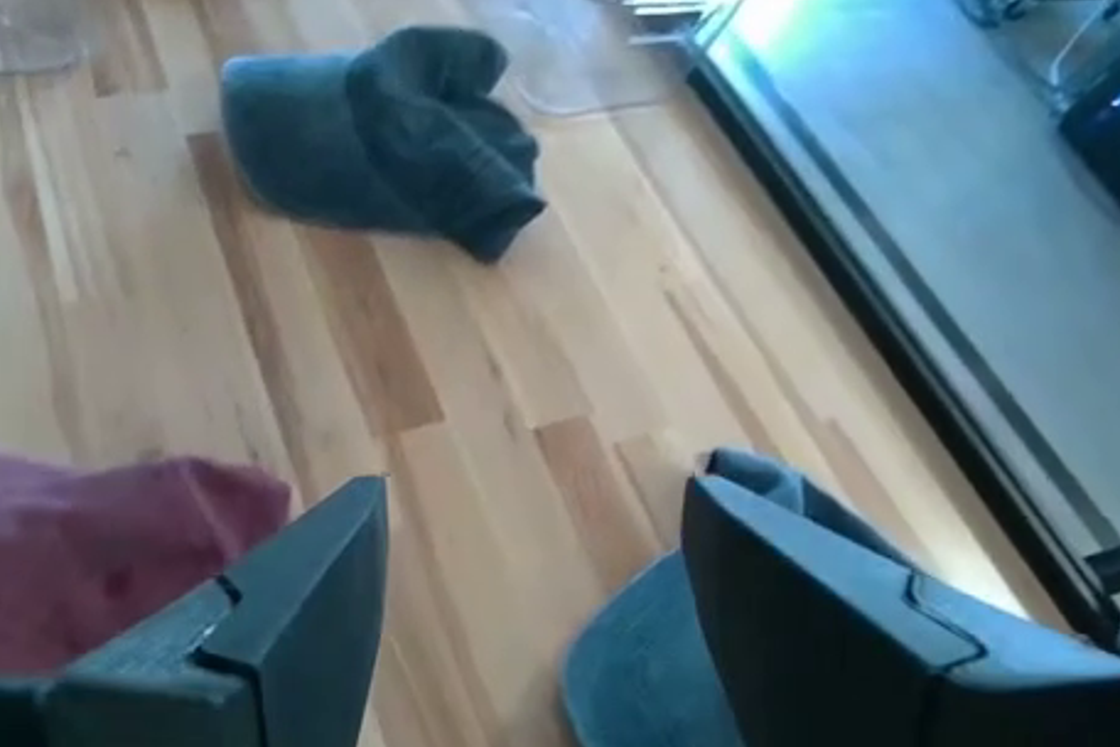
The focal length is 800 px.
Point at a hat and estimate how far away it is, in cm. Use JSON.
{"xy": [379, 146], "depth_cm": 47.0}
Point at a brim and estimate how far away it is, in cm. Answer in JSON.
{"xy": [647, 703], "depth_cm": 34.5}
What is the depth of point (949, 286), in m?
2.199
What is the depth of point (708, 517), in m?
0.098
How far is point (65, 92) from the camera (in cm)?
48.5
